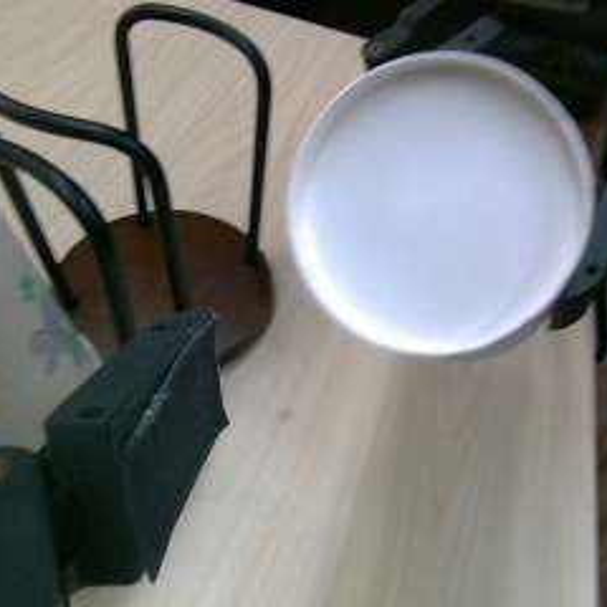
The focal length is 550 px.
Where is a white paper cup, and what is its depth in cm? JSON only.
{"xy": [443, 183], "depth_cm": 9.9}
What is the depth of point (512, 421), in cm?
27.4
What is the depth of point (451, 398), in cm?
27.7
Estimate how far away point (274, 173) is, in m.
0.365
